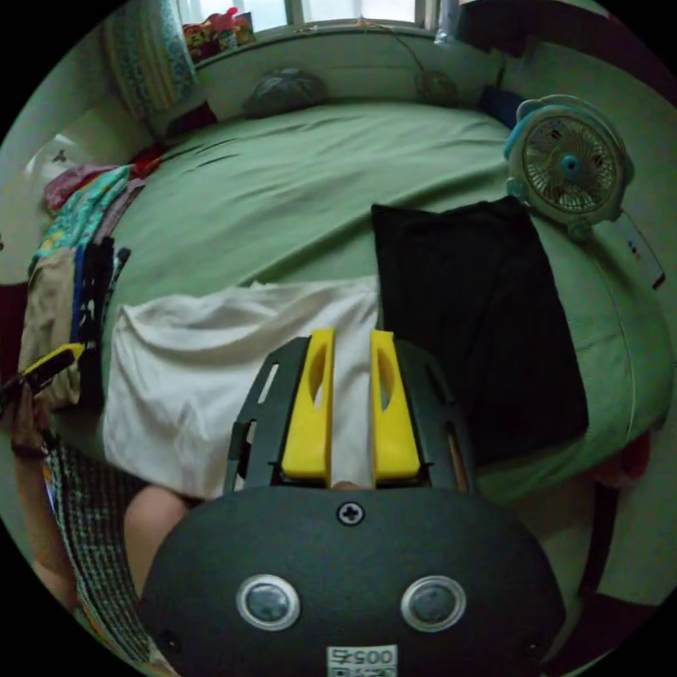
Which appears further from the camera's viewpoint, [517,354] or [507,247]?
[507,247]

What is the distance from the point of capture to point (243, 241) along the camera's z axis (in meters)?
0.424

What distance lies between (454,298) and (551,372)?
0.190m

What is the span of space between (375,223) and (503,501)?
0.498m

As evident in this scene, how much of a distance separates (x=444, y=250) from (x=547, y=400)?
0.921ft

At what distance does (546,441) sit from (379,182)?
1.919 ft

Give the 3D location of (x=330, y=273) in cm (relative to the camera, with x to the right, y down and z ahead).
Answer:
(-1.4, -10.3, 35.5)

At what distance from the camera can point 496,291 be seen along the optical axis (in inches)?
11.58

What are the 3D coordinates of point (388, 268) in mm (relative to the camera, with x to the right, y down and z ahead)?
(75, -109, 337)

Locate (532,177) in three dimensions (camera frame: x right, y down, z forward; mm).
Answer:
(445, -387, 334)

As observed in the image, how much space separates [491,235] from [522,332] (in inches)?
7.52

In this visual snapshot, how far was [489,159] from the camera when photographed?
19.44 inches

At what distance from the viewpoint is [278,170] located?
53.0cm

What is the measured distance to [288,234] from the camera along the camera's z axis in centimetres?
41.4

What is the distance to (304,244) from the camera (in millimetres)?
368

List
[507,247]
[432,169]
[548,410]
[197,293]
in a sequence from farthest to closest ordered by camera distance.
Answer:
[432,169], [197,293], [507,247], [548,410]

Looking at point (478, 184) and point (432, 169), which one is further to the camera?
point (432, 169)

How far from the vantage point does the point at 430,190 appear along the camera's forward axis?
390mm

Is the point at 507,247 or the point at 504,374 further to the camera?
the point at 507,247

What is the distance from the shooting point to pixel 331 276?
1.154 ft

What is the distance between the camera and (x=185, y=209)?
519mm

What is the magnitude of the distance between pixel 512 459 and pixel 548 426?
0.074m

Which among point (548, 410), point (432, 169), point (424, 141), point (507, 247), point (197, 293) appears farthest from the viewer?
point (424, 141)
